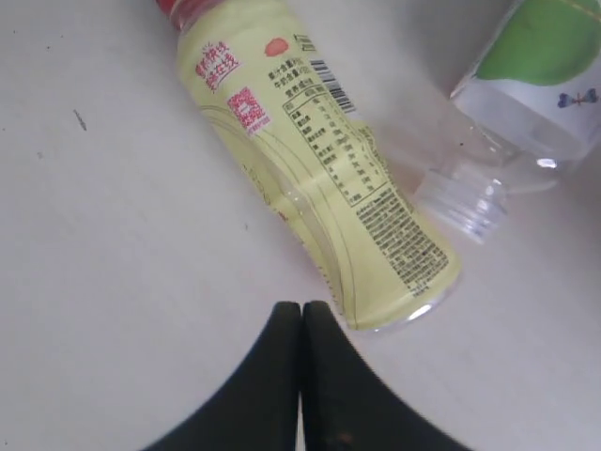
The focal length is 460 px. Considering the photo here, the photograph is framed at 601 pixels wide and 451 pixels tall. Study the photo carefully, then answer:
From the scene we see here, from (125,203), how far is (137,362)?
95mm

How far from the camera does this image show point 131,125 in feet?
0.876

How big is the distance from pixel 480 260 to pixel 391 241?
0.083 meters

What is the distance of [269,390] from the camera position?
7.7cm

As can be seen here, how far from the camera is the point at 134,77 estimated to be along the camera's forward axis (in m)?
0.265

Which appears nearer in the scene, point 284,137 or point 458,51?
point 284,137

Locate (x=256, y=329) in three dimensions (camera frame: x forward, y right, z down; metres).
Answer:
(0.268, -0.024, 0.071)

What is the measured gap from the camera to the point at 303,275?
0.263m

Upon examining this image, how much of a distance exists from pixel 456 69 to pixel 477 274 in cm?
11.1

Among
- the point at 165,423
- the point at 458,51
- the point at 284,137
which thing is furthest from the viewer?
the point at 165,423

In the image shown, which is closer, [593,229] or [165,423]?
[593,229]

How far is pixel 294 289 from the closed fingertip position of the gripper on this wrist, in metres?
0.145

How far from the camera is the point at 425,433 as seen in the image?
0.065m

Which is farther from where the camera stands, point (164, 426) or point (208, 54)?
point (164, 426)

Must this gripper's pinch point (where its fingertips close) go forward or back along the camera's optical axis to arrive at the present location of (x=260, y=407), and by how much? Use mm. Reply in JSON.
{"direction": "back", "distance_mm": 49}

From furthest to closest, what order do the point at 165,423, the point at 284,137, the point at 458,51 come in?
the point at 165,423
the point at 458,51
the point at 284,137

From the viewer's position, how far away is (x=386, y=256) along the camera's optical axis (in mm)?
196

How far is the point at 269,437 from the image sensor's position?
0.205ft

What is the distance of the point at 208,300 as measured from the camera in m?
0.270

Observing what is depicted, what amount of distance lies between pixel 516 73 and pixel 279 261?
15.1 centimetres

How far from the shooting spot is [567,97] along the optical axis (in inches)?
7.35

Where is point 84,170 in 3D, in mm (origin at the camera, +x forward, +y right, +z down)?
(272, -125, -21)

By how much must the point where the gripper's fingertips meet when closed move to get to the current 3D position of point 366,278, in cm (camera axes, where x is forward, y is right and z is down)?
(7.8, 3.0, -0.1)

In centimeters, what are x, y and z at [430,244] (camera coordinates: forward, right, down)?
(20.2, 5.7, 1.6)

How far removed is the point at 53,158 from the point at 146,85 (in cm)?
7.1

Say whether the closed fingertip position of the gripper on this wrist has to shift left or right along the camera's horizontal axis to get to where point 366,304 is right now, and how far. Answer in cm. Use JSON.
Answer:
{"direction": "right", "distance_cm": 3.0}

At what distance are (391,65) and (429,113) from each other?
33 mm
